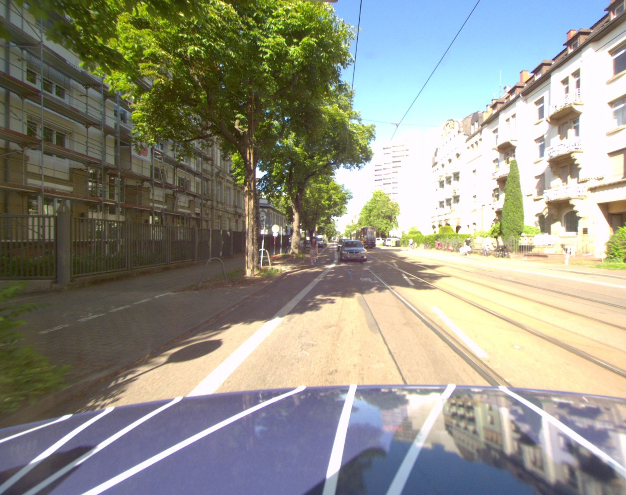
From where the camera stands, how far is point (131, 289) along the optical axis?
9918 millimetres

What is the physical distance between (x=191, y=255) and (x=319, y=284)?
28.2 ft

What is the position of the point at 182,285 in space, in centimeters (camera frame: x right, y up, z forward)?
(-427, -126, 1066)

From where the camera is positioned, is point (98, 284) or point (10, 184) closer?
point (98, 284)

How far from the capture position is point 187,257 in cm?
1563

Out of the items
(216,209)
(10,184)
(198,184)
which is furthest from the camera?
(216,209)

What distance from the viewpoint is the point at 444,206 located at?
46.9 m

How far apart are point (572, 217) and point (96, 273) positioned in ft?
96.7

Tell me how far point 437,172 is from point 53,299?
176 feet

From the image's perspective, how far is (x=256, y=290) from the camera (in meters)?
10.1

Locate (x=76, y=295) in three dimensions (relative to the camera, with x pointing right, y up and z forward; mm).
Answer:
(-6341, -1289, 9045)

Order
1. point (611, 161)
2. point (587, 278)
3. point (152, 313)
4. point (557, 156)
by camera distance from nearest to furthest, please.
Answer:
1. point (152, 313)
2. point (587, 278)
3. point (611, 161)
4. point (557, 156)

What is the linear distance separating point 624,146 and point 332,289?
21969 millimetres

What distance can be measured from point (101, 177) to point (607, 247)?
31.2 meters

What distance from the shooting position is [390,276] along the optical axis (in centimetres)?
1193

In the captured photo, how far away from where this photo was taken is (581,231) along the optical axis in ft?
62.3

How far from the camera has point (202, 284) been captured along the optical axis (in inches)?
425

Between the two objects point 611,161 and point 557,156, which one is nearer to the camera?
point 611,161

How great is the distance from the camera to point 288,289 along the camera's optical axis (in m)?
10.1

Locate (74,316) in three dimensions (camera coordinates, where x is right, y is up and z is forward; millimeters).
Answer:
(-4886, -1425, 6936)

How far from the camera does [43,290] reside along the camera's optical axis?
8861 mm

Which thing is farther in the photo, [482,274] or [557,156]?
[557,156]

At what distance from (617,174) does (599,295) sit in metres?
16.4
